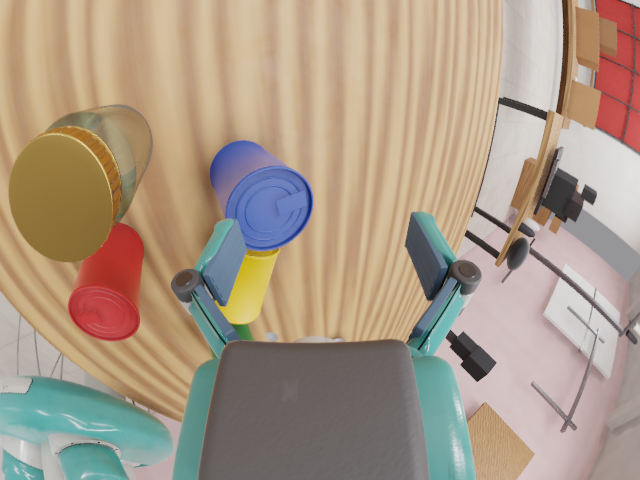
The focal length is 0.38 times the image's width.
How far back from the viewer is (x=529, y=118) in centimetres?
247.5

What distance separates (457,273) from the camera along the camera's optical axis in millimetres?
87

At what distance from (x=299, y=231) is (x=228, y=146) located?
4.41 inches

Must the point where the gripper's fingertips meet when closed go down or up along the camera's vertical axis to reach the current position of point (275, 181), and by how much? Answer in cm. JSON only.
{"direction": "up", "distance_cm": 3.5}

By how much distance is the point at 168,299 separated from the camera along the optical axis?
0.270 meters

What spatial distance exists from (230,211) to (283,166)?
0.155 feet

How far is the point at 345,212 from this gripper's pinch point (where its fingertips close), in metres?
0.219

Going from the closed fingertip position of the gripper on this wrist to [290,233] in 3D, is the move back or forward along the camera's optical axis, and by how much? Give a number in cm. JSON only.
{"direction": "forward", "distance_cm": 5.7}

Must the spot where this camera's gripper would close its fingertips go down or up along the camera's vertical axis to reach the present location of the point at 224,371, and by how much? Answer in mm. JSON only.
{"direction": "down", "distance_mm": 25}

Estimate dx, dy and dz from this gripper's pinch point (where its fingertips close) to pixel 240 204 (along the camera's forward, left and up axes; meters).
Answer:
(0.021, 0.057, 0.019)

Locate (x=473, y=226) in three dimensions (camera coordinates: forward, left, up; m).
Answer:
(2.991, -2.212, 0.195)

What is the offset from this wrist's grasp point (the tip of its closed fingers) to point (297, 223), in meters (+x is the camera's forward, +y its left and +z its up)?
(0.055, 0.020, 0.008)

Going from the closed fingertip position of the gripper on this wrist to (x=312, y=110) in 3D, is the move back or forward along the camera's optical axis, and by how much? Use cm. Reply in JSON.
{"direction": "forward", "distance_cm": 10.3}

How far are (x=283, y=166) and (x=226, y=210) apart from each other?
4.8 centimetres

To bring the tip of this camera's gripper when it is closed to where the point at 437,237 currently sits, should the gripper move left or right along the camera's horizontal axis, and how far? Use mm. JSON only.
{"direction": "right", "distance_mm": 54}

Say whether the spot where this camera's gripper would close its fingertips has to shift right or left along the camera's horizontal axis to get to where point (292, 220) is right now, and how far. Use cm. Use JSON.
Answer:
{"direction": "left", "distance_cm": 2.4}

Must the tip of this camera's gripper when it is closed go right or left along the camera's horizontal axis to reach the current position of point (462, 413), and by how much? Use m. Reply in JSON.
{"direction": "right", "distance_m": 0.031}

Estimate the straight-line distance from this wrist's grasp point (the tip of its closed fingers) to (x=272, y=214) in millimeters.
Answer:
56

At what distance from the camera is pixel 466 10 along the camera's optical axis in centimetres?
22.9

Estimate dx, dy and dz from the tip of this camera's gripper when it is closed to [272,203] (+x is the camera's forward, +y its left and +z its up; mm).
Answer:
(34, 37, 21)
